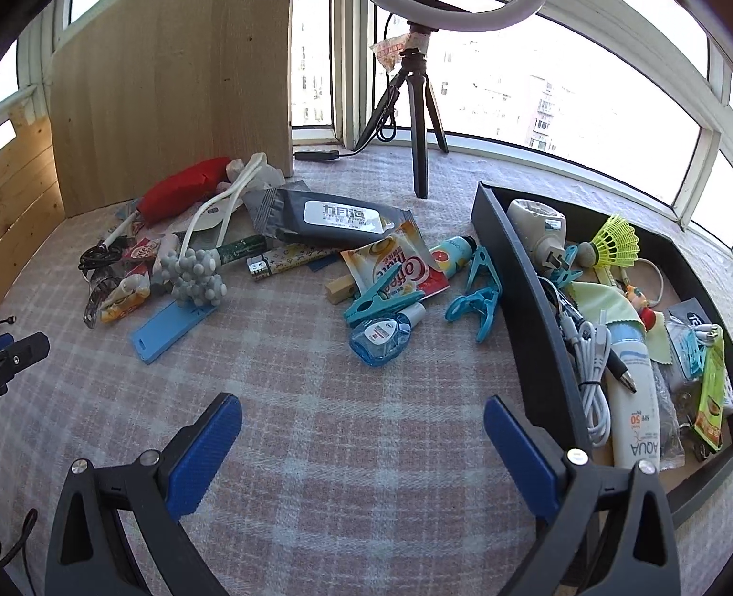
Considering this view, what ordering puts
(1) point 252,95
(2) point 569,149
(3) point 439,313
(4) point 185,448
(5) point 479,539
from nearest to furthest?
(4) point 185,448
(5) point 479,539
(3) point 439,313
(1) point 252,95
(2) point 569,149

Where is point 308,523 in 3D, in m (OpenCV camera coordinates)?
(-0.029, 0.114, 0.115)

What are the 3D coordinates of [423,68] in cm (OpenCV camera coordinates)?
(7.1, -28.5, 27.8)

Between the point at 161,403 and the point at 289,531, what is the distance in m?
0.117

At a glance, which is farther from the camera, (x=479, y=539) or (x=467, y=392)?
(x=467, y=392)

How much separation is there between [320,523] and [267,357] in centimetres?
10.8

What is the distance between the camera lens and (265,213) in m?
0.230

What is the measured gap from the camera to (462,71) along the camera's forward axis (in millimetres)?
374

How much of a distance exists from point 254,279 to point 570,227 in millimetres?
336

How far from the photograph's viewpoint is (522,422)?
80 millimetres

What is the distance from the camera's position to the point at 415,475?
5.30 inches

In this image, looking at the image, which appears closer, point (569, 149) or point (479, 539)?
point (479, 539)

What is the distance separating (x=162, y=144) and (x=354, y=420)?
1.480 ft

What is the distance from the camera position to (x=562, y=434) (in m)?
0.112

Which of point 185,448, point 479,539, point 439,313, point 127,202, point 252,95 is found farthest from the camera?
point 127,202

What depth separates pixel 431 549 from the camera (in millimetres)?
105

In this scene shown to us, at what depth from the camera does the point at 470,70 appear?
0.370 metres

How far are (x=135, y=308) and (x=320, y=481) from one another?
0.713 ft

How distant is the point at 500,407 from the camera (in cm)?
9.2

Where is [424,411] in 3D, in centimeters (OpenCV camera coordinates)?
(3.4, 6.6, 16.0)

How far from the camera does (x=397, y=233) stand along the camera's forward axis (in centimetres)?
21.5

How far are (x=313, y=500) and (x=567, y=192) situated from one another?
54.3 cm

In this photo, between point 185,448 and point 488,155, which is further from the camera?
point 488,155
